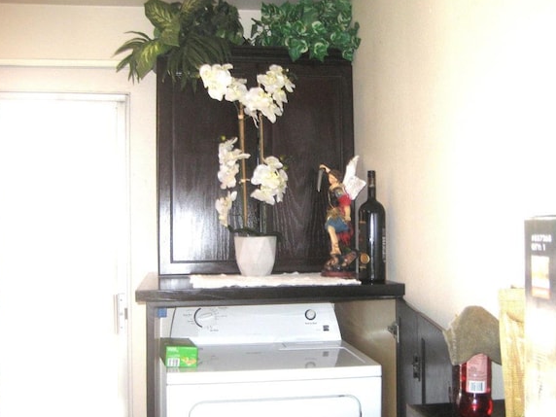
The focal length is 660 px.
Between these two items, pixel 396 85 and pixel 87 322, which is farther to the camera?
pixel 87 322

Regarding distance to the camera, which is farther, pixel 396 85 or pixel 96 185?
pixel 96 185

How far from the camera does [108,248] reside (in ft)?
10.1

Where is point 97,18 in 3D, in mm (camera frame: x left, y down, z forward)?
(818, -860, 2965)

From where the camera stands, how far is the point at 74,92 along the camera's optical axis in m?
2.99

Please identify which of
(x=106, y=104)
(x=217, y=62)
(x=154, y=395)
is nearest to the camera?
(x=154, y=395)

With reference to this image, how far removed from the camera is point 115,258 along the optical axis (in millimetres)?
3060

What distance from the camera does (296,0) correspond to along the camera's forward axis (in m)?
2.89

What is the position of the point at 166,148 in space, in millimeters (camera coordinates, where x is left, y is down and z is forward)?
(448, -242, 2637)

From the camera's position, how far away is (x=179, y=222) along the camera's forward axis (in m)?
2.64

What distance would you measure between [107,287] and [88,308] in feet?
0.46

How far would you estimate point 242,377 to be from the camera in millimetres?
2033

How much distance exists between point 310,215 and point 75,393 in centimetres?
149

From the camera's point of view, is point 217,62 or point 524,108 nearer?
point 524,108

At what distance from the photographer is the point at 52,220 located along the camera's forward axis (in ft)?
10.2

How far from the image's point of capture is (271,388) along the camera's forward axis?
204cm

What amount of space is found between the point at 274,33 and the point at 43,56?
1054mm

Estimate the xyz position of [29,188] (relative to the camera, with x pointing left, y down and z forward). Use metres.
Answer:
(1.17, -0.10, 3.09)

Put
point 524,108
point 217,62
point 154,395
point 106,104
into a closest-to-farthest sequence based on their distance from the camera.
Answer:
point 524,108 → point 154,395 → point 217,62 → point 106,104

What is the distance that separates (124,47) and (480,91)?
62.4 inches

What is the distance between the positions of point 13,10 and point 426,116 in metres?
1.99

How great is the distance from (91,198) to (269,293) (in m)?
1.35

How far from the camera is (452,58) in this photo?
172 centimetres
